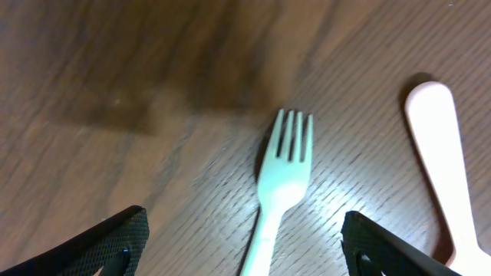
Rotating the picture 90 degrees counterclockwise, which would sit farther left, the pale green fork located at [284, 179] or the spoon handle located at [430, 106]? The spoon handle
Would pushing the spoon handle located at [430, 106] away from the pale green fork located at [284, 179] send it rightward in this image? Yes
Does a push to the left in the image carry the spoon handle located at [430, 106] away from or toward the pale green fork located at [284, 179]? Toward
